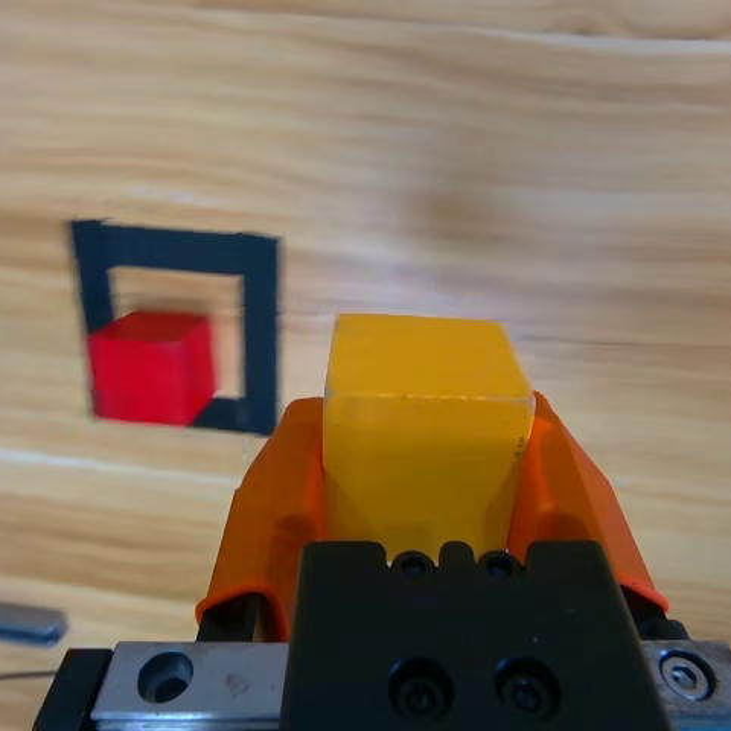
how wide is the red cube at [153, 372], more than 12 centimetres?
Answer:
no
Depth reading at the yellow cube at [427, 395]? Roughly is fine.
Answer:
about 11 centimetres
